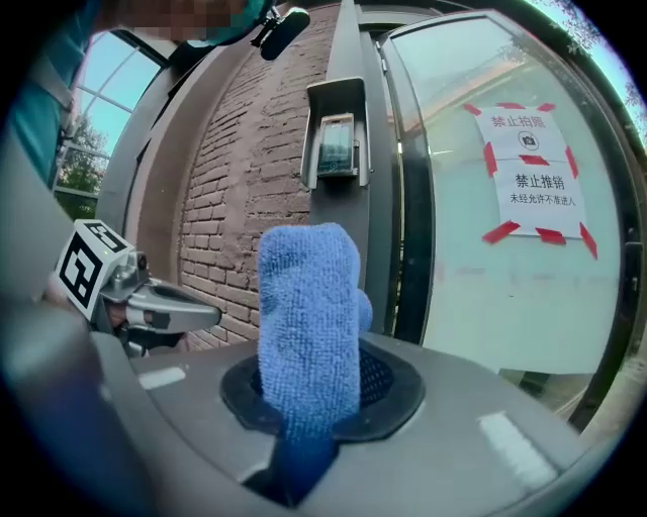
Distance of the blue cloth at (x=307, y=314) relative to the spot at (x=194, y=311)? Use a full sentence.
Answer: The estimated distance from the blue cloth at (x=307, y=314) to the spot at (x=194, y=311) is 6.3 inches.
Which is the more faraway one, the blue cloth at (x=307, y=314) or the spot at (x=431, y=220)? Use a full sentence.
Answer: From the camera's viewpoint, the farther of the blue cloth at (x=307, y=314) and the spot at (x=431, y=220) is the spot at (x=431, y=220).
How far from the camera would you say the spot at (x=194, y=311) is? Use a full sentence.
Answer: The spot at (x=194, y=311) appears at a camera distance of 5.1 inches.
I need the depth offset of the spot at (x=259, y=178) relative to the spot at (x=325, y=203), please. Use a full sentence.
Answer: The spot at (x=259, y=178) is more remote from the camera than the spot at (x=325, y=203) by 7.5 inches.
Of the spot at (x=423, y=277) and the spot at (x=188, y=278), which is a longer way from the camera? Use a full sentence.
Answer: Of the spot at (x=423, y=277) and the spot at (x=188, y=278), the one sitting further away is the spot at (x=188, y=278).
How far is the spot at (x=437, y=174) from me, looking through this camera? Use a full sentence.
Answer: Looking through the camera, the spot at (x=437, y=174) is about 14.3 inches away.
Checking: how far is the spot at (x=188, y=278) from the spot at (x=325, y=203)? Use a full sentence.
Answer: A straight line from the spot at (x=188, y=278) to the spot at (x=325, y=203) would be 30.8 inches long.
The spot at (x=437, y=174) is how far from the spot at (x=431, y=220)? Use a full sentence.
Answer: The direct distance between the spot at (x=431, y=220) and the spot at (x=437, y=174) works out to 5.8 inches.
